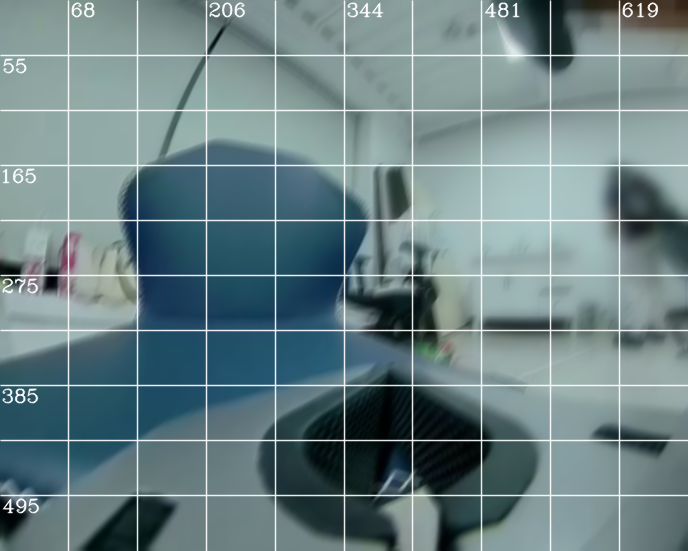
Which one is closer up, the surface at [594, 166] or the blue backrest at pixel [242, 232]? the blue backrest at pixel [242, 232]
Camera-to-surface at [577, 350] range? 1.07m
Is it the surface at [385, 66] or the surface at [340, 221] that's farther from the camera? the surface at [385, 66]
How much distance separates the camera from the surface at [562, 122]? 1.69m
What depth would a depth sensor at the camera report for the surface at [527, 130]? 2.02m
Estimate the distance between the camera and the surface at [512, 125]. 2.15m
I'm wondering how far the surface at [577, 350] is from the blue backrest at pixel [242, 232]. 2.00m
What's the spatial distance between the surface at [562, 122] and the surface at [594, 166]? 0.73m
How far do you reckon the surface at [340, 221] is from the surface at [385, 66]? 2.81m
